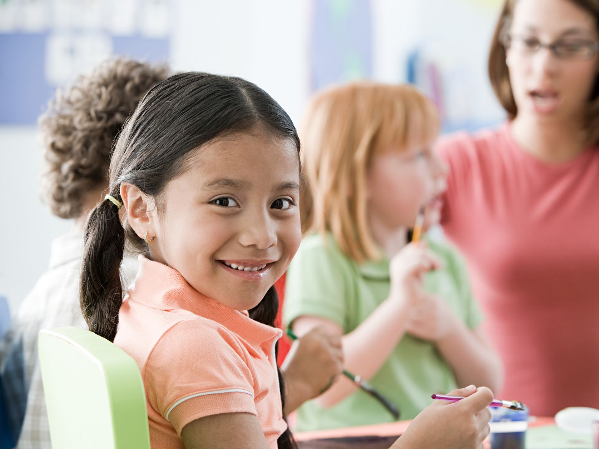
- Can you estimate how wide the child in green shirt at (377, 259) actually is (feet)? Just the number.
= 0.8
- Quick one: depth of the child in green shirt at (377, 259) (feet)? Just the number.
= 5.2
